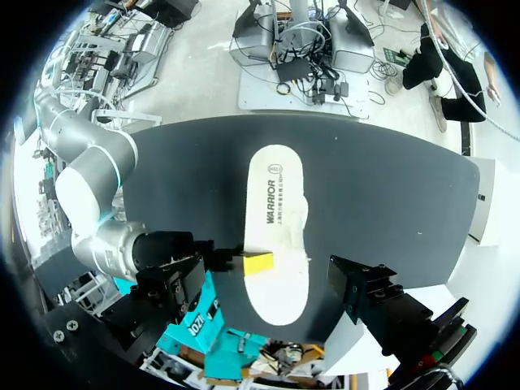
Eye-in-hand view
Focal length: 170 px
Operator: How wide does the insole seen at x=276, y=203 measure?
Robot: 7.0 cm
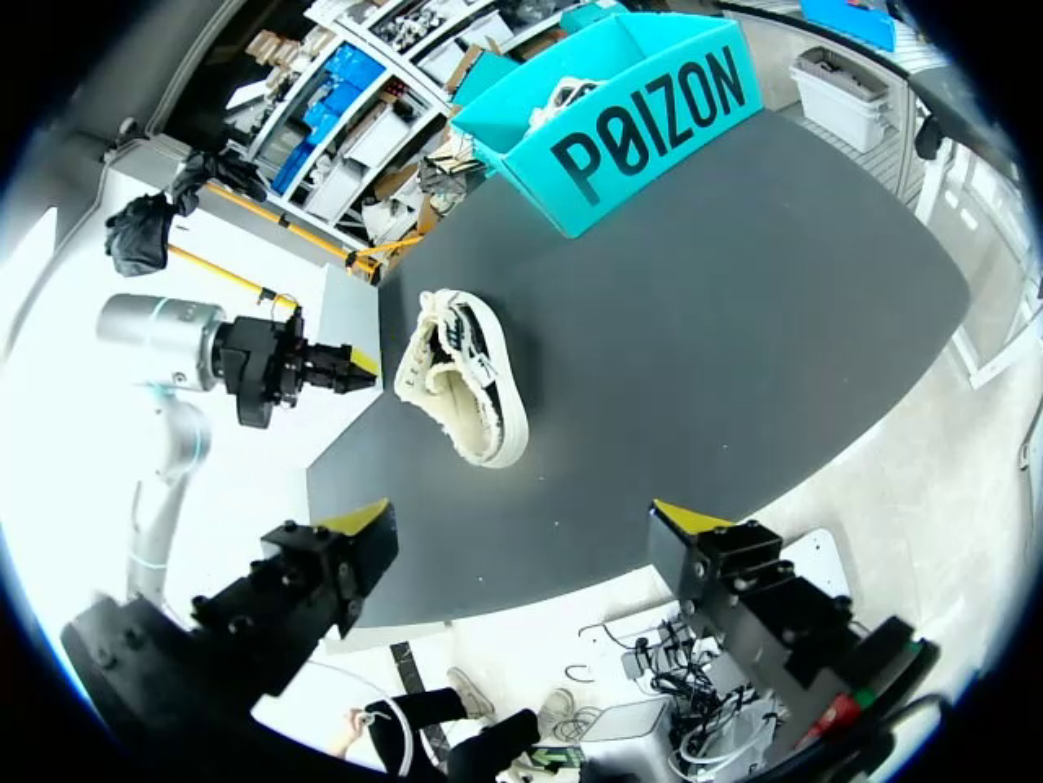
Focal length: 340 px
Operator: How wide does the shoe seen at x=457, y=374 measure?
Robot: 13.3 cm
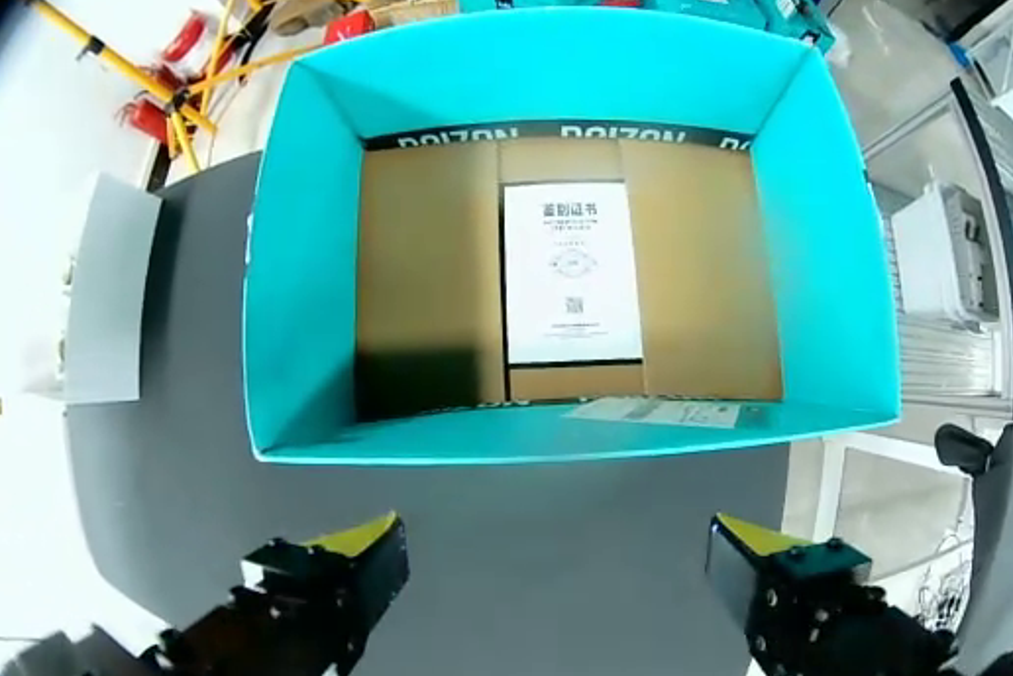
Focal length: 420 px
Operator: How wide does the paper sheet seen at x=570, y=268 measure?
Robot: 11.3 cm
